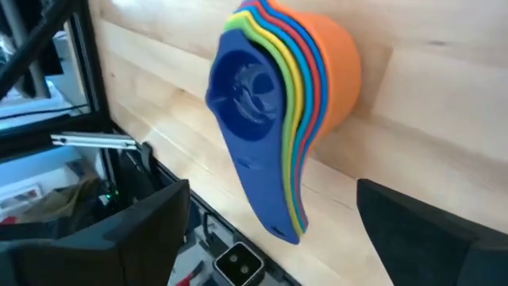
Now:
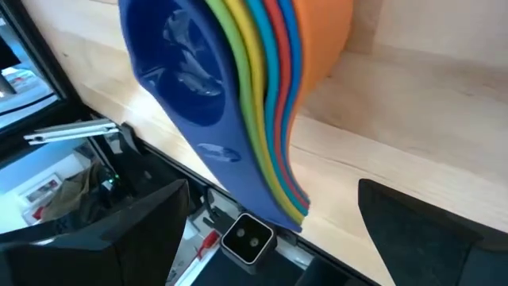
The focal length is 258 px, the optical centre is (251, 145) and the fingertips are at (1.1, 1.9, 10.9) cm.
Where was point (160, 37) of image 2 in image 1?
[232, 77]
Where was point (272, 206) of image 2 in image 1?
[283, 213]
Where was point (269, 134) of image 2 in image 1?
[294, 154]
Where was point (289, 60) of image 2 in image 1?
[319, 103]
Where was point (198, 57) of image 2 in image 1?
[255, 95]
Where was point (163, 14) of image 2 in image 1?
[241, 64]
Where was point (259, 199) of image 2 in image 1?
[274, 203]
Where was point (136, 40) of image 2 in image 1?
[216, 76]
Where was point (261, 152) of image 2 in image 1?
[286, 166]
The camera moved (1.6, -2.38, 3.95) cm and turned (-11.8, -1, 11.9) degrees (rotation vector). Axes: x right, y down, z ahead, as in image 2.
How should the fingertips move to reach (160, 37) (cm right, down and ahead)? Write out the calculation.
Match in image 1: (232, 77)
Lens distortion: small
Without the rotation = (232, 77) rotated by (11.8, 1, -11.9) degrees = (215, 22)
Shift in x = 215 − 160 = 55 px
Pixels from centre = 215 − 251 = -36 px
Depth = (focal length × move right − pixels from centre × move ahead) ÷ shift = (258 × 1.6 − (-36) × 3.95) ÷ 55 = (412.8 − (-142.2)) ÷ 55 = 555 ÷ 55 = 10.1 cm
Right of the camera = (x − centre x) × depth ÷ focal length = (160 − 251) × 10.1 ÷ 258 = -3.6 cm
Down from the camera = (y − centre y) × depth ÷ focal length = (37 − 145) × 10.1 ÷ 258 = -4.2 cm
Offset = (right, down, depth) − fingertips = (-3.6, -4.2, 10.1) − (1.1, 1.9, 10.9) = (-4.7, -6.1, -0.8) cm
Between the fingers? no
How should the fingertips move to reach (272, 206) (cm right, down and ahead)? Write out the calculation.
Match in image 1: (283, 213)
Lens distortion: small
Without the rotation = (283, 213) rotated by (11.8, 1, -11.9) degrees = (294, 151)
Shift in y = 151 − 206 = -55 px
Pixels from centre = 151 − 145 = 6 px
Depth = (focal length × move down − pixels from centre × move ahead) ÷ shift = (258 × (-2.38) − 6 × 3.95) ÷ (-55) = (-614.04 − 23.7) ÷ (-55) = -637.74 ÷ (-55) = 11.6 cm
Right of the camera = (x − centre x) × depth ÷ focal length = (272 − 251) × 11.6 ÷ 258 = 0.9 cm
Down from the camera = (y − centre y) × depth ÷ focal length = (206 − 145) × 11.6 ÷ 258 = 2.7 cm
Offset = (right, down, depth) − fingertips = (0.9, 2.7, 11.6) − (1.1, 1.9, 10.9) = (-0.2, 0.8, 0.7) cm
Between the fingers? maybe
